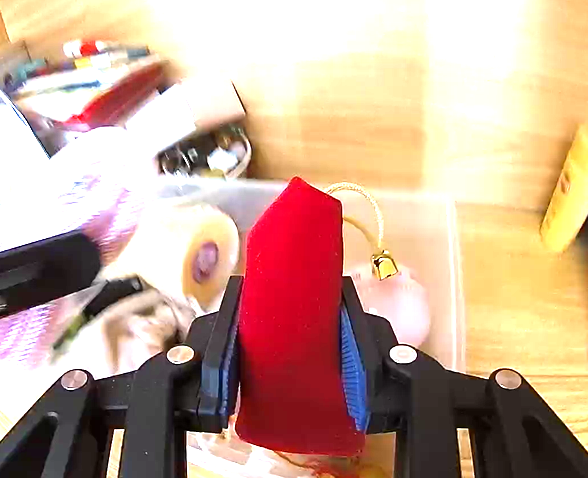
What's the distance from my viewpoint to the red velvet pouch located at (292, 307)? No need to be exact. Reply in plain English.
The photo places the red velvet pouch located at (292, 307) at a depth of 10 centimeters.
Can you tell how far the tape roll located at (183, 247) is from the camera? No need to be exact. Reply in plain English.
The camera is separated from the tape roll located at (183, 247) by 19 centimeters.
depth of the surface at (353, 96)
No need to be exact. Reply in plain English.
The surface at (353, 96) has a depth from the camera of 26 centimeters.
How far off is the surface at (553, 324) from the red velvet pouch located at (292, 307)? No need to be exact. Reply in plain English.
The estimated distance from the surface at (553, 324) to the red velvet pouch located at (292, 307) is 21 centimeters.
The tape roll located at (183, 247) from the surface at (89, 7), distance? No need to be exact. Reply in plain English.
The tape roll located at (183, 247) and the surface at (89, 7) are 29 centimeters apart.
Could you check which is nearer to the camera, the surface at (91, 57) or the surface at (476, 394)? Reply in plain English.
Of the surface at (91, 57) and the surface at (476, 394), the camera is closer to the surface at (476, 394).
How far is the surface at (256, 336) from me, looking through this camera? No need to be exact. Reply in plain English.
The surface at (256, 336) appears at a camera distance of 9 centimeters.
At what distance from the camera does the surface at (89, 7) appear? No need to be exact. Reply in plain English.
The depth of the surface at (89, 7) is 26 centimeters.
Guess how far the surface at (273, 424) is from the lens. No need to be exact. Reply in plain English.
Judging by eye, the surface at (273, 424) is 9 centimeters from the camera.
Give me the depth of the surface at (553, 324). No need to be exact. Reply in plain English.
The z-distance from the camera to the surface at (553, 324) is 19 centimeters.
